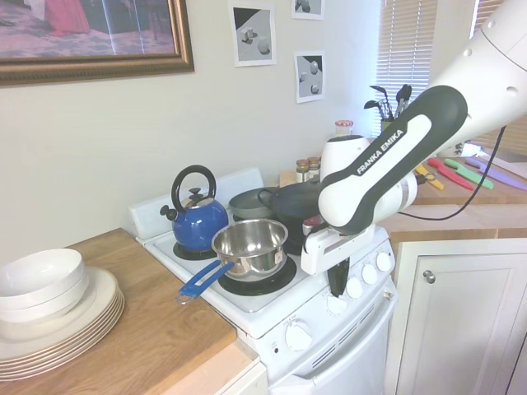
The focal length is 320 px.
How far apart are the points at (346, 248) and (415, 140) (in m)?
0.324
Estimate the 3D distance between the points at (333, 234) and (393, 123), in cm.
27.1
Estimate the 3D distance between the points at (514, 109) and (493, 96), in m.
0.030
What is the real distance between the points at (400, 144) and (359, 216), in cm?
11.7
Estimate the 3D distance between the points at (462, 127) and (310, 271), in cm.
35.6
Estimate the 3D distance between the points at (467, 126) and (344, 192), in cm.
16.9
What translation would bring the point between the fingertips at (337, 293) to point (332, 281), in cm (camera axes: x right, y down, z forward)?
-1.5, -3.3, -2.0
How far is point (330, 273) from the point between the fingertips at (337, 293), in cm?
6.0
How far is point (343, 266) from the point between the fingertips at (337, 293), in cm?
7.5
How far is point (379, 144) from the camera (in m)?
0.422
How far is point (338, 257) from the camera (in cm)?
65.1
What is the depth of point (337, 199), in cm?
47.5
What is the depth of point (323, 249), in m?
0.611
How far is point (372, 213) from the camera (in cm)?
46.7
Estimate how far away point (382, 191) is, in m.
0.434
